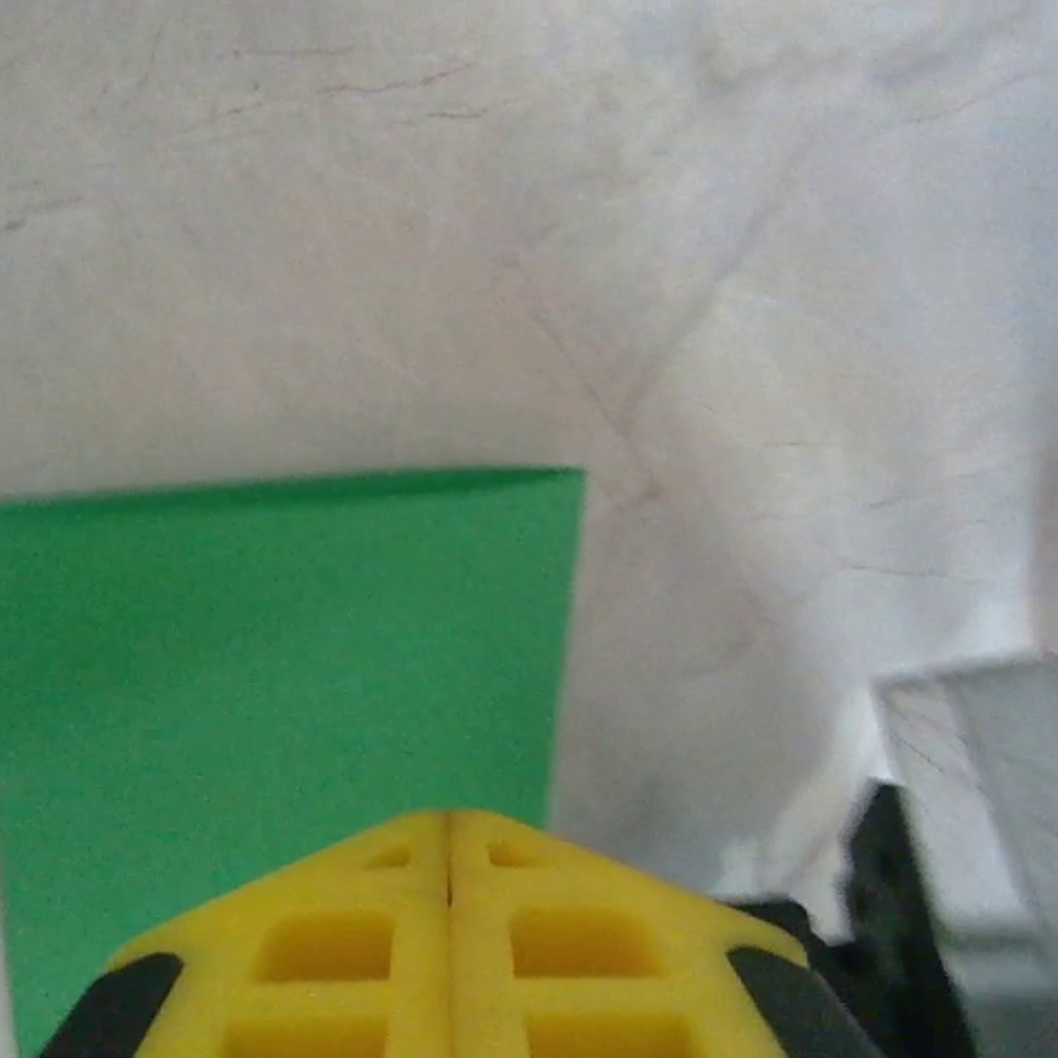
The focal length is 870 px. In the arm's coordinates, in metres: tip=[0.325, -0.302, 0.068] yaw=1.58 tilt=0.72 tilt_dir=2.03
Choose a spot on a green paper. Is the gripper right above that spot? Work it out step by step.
Green paper: at (241, 673)
Where the gripper would land: (252, 728)
Offset right in the picture ≈ -0.002 m
Offset up in the picture ≈ 0.009 m
Picture right, in the arm's axes = (cos(yaw), sin(yaw)) = (cos(1.58), sin(1.58)) = (-0.009, 1.000)
Picture up, in the arm's axes = (-sin(yaw), cos(yaw)) = (-1.000, -0.009)
Move = offset right × picture right + offset up × picture up = -0.002 × (-0.009, 1.000) + 0.009 × (-1.000, -0.009) = (-0.009, -0.002) m
New position = tip + move = (0.325, -0.302) + (-0.009, -0.002) = (0.316, -0.304) m
Distance to move = √((-0.009)² + (-0.002)²) = 0.009 m
Lined up (within 0.02 m)? 0.009 < 0.02, so yes
